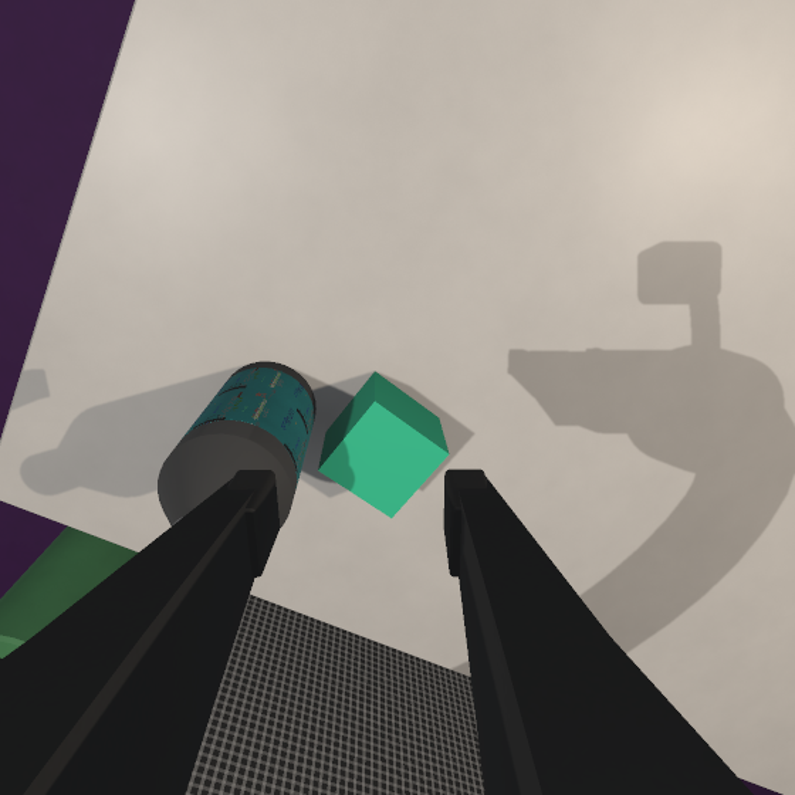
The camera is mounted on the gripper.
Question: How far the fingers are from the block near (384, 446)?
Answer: 22.7 cm

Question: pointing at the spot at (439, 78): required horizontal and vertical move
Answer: right: 3.1 cm and up: 13.8 cm

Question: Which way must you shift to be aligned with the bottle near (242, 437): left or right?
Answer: left

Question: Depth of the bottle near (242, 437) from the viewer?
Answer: 27.5 cm

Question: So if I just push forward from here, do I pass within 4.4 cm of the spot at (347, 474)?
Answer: no

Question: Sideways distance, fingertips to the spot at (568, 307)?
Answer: right: 12.6 cm

